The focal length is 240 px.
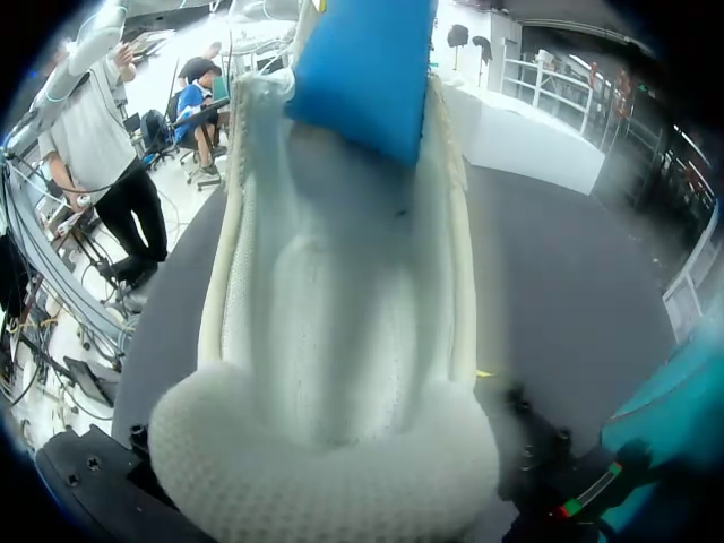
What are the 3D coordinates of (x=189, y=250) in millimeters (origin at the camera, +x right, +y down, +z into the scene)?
(-169, -23, 201)

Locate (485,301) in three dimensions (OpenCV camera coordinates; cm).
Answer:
(9.4, 2.1, 15.3)

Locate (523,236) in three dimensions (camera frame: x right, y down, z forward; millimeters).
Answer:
(169, -36, 195)

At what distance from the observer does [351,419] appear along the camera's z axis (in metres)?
0.071

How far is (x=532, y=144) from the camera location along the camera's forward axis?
0.241 m

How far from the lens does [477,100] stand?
0.231 metres

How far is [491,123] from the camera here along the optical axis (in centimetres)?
23.7

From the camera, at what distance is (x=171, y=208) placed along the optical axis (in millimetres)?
1733

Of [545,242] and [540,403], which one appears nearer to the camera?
[540,403]

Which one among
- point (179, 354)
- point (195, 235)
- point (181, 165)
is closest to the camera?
point (179, 354)

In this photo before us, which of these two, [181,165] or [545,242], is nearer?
[545,242]

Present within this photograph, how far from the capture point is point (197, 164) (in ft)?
7.090

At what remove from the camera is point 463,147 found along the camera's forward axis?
1.032 ft

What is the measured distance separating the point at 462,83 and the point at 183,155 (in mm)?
3831

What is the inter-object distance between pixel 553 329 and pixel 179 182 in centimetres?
312.9

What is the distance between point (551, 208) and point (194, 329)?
0.414m

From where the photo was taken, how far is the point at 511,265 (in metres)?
0.173

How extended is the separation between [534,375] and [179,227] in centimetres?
211.0

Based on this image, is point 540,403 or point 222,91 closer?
point 540,403

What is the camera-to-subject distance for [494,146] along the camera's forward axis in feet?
0.860

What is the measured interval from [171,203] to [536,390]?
2.709 m

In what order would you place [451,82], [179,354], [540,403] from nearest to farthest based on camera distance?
[540,403] < [179,354] < [451,82]

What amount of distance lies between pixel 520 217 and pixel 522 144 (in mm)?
142
